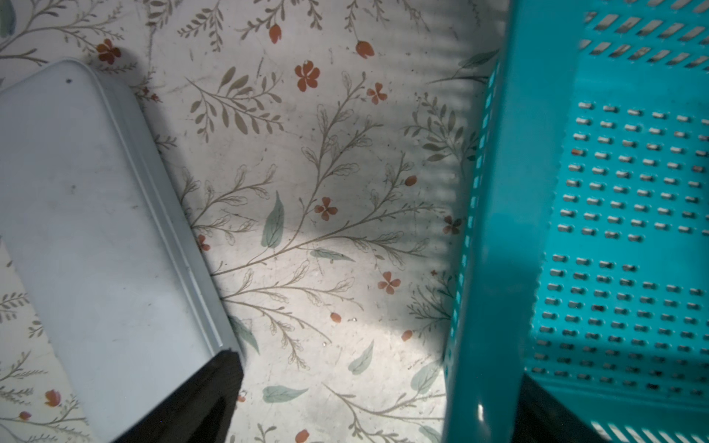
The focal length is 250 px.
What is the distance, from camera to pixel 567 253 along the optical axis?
0.500ft

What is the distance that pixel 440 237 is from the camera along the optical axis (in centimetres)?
16.3

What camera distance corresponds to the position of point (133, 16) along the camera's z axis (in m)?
0.157

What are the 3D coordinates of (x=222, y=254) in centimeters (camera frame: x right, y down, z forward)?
(-8.8, 2.2, 16.7)

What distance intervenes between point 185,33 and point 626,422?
34.0cm

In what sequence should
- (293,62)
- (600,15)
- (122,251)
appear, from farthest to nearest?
(293,62)
(122,251)
(600,15)

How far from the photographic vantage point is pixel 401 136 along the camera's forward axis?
159 millimetres

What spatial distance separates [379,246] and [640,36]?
17.1cm

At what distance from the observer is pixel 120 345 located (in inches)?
5.52

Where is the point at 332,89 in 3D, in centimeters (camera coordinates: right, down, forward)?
(-1.3, -7.8, 15.8)

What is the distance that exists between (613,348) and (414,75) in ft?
0.665

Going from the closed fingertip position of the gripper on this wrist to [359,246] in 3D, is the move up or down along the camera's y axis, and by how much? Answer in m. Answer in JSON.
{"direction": "up", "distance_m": 0.034}

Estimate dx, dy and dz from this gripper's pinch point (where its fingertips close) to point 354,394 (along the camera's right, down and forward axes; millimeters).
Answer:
(1, 63, 76)

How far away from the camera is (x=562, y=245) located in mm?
152

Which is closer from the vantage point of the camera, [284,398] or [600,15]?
[600,15]

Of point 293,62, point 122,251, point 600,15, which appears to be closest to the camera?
point 600,15

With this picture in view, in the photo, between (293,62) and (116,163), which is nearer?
(116,163)

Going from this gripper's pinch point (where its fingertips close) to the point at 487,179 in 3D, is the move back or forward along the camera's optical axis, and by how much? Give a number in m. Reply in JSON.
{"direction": "back", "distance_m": 0.034}

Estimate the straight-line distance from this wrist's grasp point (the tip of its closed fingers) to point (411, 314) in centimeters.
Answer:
8.2

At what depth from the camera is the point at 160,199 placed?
0.145 m

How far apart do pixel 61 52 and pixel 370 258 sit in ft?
0.775

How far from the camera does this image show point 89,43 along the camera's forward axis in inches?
6.26

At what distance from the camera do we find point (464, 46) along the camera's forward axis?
0.508 ft

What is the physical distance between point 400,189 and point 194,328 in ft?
0.471

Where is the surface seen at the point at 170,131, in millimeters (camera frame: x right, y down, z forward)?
(-120, -54, 162)

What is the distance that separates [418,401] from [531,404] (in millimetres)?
126

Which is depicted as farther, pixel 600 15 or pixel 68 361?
pixel 68 361
